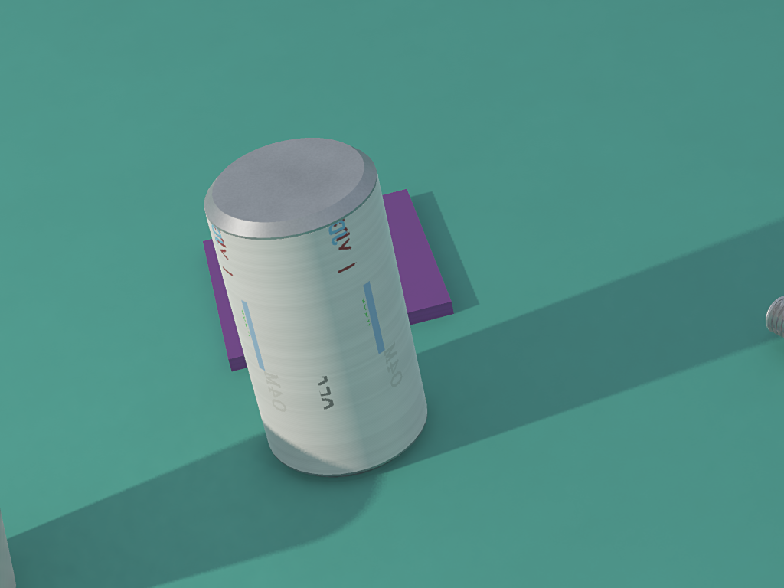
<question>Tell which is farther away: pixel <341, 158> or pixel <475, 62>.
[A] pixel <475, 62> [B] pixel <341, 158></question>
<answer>[A]</answer>
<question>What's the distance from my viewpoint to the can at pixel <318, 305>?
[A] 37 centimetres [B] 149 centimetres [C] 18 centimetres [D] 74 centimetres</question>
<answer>[D]</answer>
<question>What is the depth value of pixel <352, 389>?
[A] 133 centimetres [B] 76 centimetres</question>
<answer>[B]</answer>
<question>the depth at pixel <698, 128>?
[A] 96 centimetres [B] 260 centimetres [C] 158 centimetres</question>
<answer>[A]</answer>
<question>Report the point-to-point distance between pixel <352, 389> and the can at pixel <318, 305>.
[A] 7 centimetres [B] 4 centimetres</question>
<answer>[B]</answer>
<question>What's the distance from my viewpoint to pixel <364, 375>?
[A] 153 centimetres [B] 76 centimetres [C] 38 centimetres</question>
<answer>[B]</answer>
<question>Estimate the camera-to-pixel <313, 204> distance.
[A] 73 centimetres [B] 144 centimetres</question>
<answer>[A]</answer>
